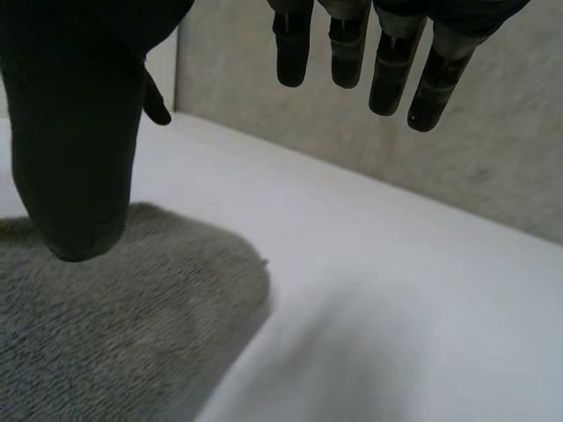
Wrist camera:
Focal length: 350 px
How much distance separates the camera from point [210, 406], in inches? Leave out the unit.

8.1

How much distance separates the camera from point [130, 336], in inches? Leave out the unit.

9.3

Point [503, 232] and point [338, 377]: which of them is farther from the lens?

point [503, 232]

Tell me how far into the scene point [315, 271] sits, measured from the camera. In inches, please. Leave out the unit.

13.9

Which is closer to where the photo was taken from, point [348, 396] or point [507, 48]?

point [348, 396]

